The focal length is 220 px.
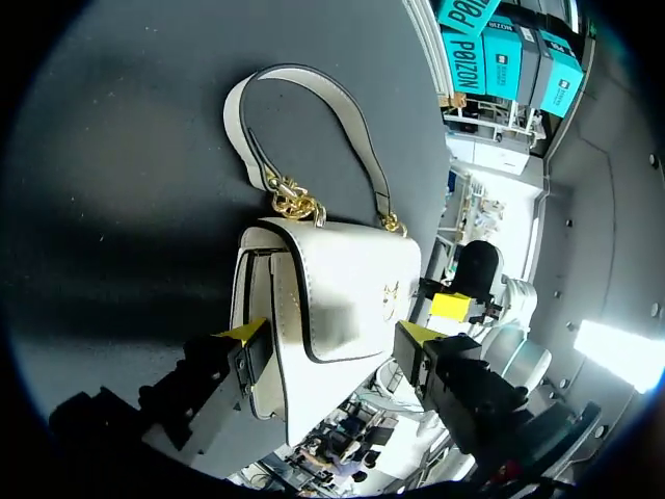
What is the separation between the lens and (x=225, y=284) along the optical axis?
0.104 m

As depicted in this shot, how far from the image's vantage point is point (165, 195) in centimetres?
6.8

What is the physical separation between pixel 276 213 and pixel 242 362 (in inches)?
3.18

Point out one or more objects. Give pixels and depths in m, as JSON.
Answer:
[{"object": "handle", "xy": [354, 128], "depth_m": 0.145}, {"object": "small gold clasp", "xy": [392, 293], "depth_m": 0.175}]

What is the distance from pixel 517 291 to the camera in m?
0.268

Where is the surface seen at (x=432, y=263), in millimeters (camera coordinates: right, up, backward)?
(524, -83, -1059)

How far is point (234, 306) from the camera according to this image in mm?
105

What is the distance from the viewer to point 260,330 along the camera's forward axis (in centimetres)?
8.7

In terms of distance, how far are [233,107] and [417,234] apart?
1.372ft

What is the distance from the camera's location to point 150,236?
0.217 ft

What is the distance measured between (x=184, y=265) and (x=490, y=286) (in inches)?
12.55

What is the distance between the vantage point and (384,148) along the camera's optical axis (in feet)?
0.696

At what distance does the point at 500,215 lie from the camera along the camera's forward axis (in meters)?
4.112

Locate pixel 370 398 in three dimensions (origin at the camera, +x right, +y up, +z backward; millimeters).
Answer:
(344, -1351, -1610)

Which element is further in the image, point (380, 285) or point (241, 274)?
point (380, 285)

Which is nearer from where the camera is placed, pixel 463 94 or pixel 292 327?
pixel 292 327

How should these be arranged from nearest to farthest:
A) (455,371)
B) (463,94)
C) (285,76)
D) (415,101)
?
1. (455,371)
2. (285,76)
3. (415,101)
4. (463,94)

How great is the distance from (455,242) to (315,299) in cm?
494.8
